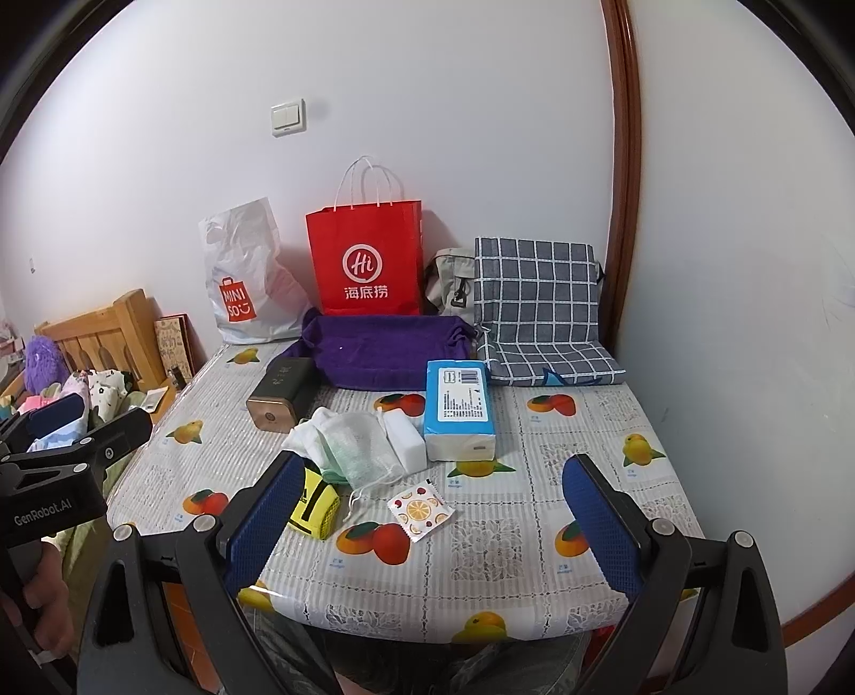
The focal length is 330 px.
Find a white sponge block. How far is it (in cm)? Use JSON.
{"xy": [402, 433], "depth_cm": 40.7}
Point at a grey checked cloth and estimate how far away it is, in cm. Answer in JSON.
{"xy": [535, 290], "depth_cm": 62.6}
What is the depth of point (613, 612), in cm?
23.3
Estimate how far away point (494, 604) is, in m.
0.26
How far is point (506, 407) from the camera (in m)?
0.51
